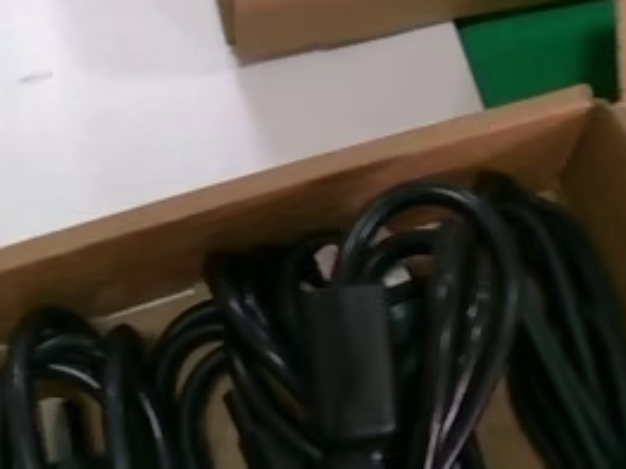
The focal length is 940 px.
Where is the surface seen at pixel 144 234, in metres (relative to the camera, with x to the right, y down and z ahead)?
(-0.042, 0.000, 0.232)

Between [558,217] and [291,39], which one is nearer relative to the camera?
[558,217]

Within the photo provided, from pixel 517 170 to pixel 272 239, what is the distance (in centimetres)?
7.2

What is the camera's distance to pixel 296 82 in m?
0.308

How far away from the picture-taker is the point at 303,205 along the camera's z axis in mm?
245

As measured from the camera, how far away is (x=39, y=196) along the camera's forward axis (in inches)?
11.60

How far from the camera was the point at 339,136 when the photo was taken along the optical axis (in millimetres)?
300

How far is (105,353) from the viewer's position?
0.245m

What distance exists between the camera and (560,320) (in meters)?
0.252

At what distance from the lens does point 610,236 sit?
258 millimetres

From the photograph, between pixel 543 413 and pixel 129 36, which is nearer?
pixel 543 413

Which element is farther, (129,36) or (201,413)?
(129,36)

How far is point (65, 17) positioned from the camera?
31.8cm

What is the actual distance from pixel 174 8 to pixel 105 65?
1.24 inches

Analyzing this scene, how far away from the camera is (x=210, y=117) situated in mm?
304

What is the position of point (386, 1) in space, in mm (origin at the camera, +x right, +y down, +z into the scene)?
(23, -73, 290)

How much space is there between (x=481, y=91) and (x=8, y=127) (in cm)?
15.6

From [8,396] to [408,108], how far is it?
0.500ft

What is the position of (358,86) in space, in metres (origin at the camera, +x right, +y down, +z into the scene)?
(0.015, -0.049, 0.306)

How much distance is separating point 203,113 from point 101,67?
1.55 inches

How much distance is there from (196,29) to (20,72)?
0.061 metres
